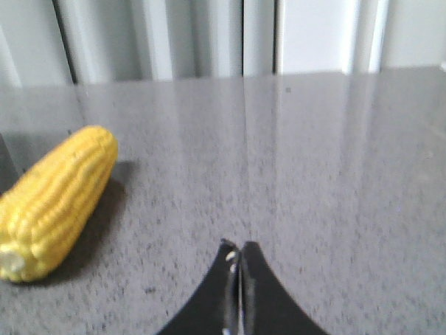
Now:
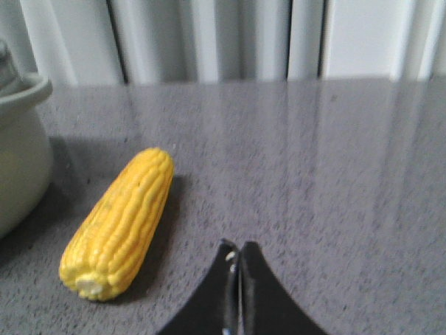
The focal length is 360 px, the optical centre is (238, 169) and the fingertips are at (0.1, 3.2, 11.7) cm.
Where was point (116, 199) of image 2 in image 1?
[46, 168]
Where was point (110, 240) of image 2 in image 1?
[35, 205]
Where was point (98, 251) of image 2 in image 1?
[19, 216]
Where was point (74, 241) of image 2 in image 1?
out of view
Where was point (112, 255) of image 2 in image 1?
[37, 222]
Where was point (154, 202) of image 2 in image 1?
[92, 174]
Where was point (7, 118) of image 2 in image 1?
out of view
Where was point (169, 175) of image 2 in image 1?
[113, 152]
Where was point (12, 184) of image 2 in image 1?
out of view
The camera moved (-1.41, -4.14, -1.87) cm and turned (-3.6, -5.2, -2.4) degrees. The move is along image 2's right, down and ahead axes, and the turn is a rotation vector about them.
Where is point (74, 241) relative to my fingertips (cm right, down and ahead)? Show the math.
In image 1: out of view, so can't triangulate
Depth: about 23.8 cm
Right of the camera = (x - centre x) * depth / focal length = (74 - 238) * 23.8 / 360 = -10.8 cm
Down from the camera = (y - centre y) * depth / focal length = (241 - 169) * 23.8 / 360 = 4.8 cm
From the fingertips = (right, down, depth) - fingertips = (-10.8, 4.8, 23.8) - (0.1, 3.2, 11.7) = (-10.9, 1.6, 12.1) cm
Between the fingers? no
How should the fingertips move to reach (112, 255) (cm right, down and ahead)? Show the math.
In image 1: (37, 222)
Lens distortion: small
With the camera's turn undone = (37, 222) rotated by (3.6, 5.2, 2.4) degrees = (78, 190)
Shift in y = 190 - 255 = -65 px
Pixels from centre = 190 - 169 = 21 px
Depth = (focal length * move down - pixels from centre * move ahead) / shift = (360 * (-4.14) - 21 * (-1.87)) / (-65) = (-1490.4 - (-39.27)) / (-65) = -1451.13 / (-65) = 22.3 cm
Right of the camera = (x - centre x) * depth / focal length = (112 - 238) * 22.3 / 360 = -7.8 cm
Down from the camera = (y - centre y) * depth / focal length = (255 - 169) * 22.3 / 360 = 5.3 cm
From the fingertips = (right, down, depth) - fingertips = (-7.8, 5.3, 22.3) - (0.1, 3.2, 11.7) = (-7.9, 2.1, 10.6) cm
Between the fingers? no
